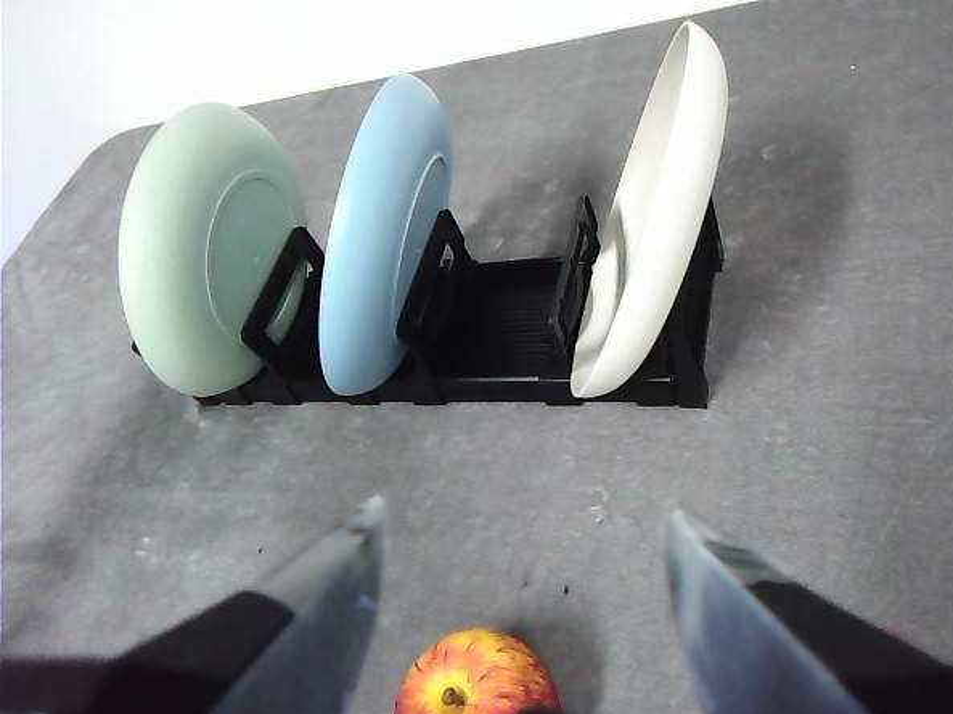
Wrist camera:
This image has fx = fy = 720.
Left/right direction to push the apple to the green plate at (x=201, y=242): left.
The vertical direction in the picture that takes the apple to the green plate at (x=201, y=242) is up.
